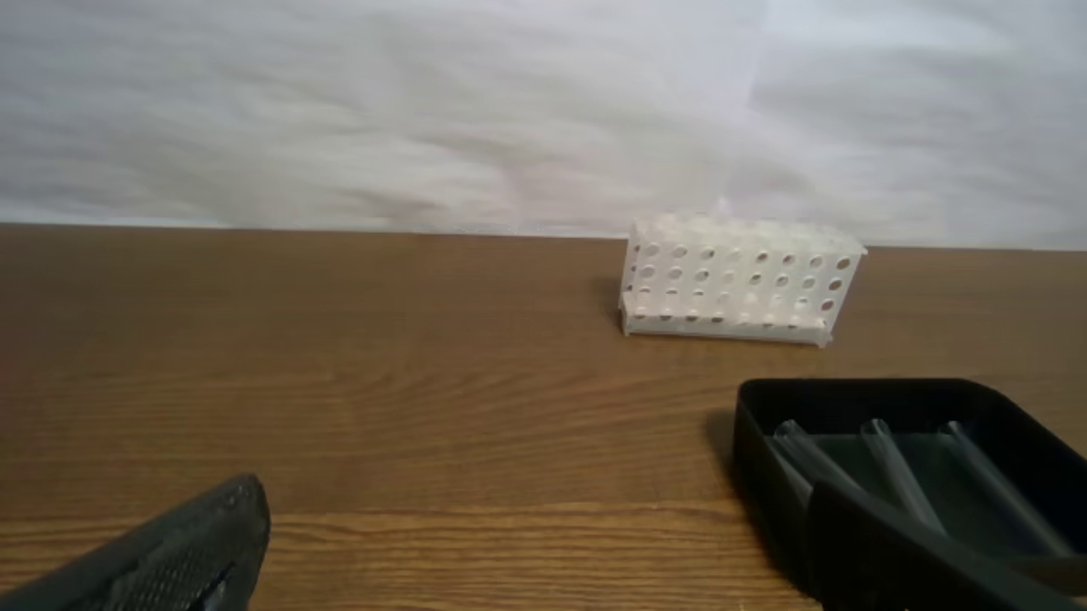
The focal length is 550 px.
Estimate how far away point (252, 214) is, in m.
0.604
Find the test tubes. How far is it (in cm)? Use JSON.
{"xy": [892, 472], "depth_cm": 34.3}
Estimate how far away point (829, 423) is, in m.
0.368
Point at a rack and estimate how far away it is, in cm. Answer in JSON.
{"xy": [737, 279], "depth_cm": 46.1}
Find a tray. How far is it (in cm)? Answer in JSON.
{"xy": [766, 459], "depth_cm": 30.6}
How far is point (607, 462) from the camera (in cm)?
34.4
